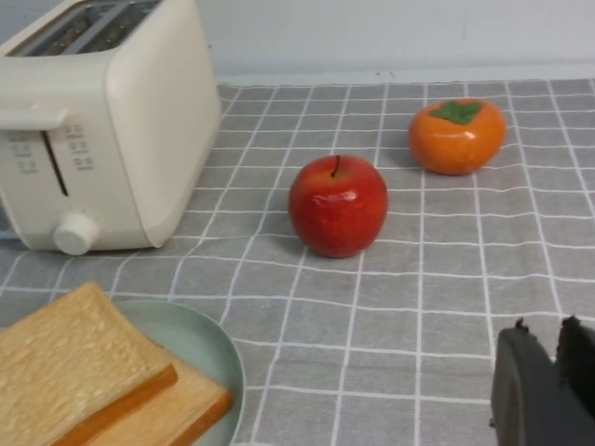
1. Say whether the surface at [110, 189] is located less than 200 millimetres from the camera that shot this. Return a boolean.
False
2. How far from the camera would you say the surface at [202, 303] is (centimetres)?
Approximately 43 centimetres
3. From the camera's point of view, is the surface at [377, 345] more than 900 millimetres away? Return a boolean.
False
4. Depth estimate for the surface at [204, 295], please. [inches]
Approximately 17 inches
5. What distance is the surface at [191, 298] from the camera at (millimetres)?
Approximately 439 millimetres
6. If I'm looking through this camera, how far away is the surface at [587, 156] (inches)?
Approximately 21 inches
